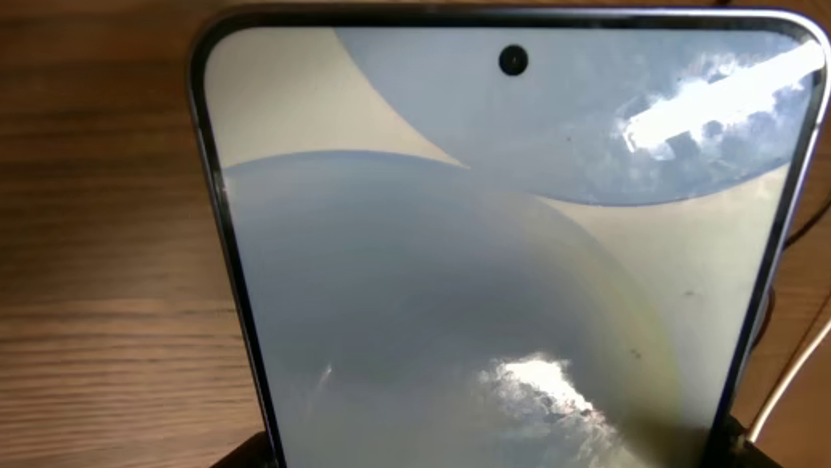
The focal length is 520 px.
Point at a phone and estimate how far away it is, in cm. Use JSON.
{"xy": [505, 177], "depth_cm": 6.6}
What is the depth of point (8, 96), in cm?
16.6
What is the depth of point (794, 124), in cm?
6.3
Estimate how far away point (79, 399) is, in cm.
21.6
